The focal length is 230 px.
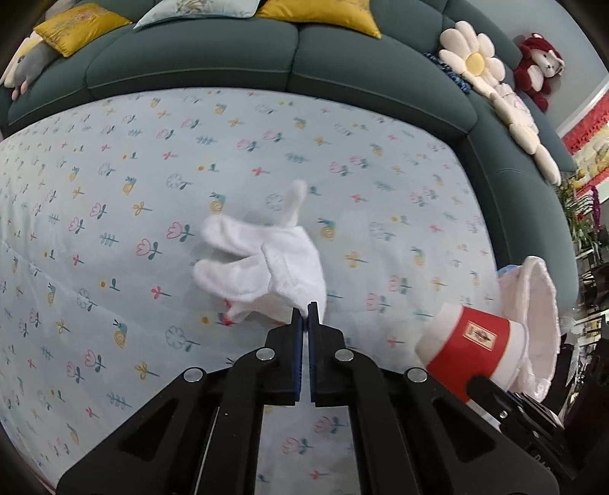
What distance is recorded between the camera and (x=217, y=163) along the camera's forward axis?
0.203m

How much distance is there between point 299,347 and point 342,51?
731 millimetres

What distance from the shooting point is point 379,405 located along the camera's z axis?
0.053m

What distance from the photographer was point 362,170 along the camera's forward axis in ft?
0.787

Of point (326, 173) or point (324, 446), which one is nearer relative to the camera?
point (324, 446)

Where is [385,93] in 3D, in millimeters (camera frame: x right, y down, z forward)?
(241, -463, 568)

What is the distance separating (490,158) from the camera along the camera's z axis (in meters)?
0.576

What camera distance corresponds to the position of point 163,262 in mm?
160

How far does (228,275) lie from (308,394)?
4.14 inches

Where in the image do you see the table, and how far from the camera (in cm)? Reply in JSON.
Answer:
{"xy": [114, 171], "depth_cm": 17.2}

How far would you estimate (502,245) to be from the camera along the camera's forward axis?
20.65 inches

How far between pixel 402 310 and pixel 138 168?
0.287 m

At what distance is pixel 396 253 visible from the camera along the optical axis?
0.693 ft

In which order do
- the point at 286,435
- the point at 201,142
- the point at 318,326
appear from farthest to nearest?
the point at 201,142 > the point at 286,435 > the point at 318,326

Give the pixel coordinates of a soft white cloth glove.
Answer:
[267, 259]

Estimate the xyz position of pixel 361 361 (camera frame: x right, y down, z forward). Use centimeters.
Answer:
(2.0, 4.0, 7.4)

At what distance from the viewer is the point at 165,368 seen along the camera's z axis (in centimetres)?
13.2

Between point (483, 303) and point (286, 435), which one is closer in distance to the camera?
point (286, 435)

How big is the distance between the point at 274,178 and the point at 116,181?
0.164m
